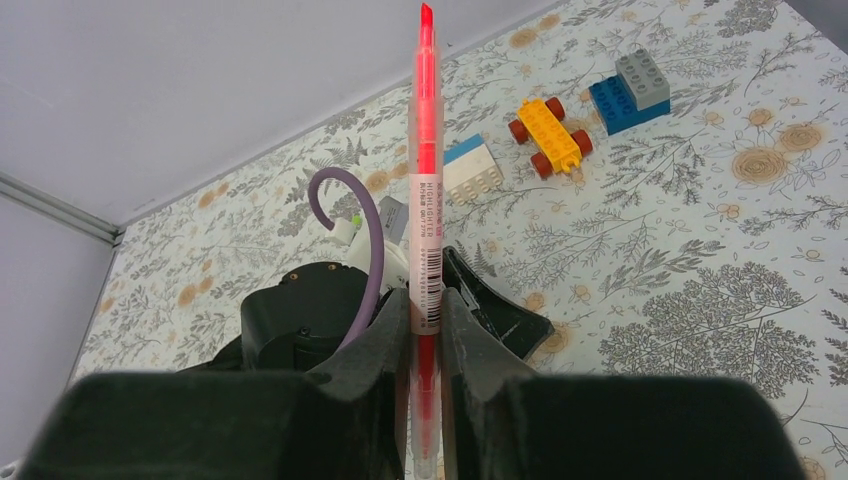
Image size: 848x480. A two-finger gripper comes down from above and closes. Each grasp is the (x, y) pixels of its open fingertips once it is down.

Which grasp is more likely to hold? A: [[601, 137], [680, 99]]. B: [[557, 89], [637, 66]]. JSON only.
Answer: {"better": "A", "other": "finger_hits_object"}

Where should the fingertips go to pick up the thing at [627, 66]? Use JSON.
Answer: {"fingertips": [[586, 106], [674, 93]]}

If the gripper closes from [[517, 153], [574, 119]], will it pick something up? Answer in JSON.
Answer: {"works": true}

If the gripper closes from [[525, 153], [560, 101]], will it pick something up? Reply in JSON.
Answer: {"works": true}

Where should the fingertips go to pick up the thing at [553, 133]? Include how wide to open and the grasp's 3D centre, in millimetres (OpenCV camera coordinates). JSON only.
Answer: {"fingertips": [[529, 153], [571, 130]], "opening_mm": 53, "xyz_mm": [139, -117, 491]}

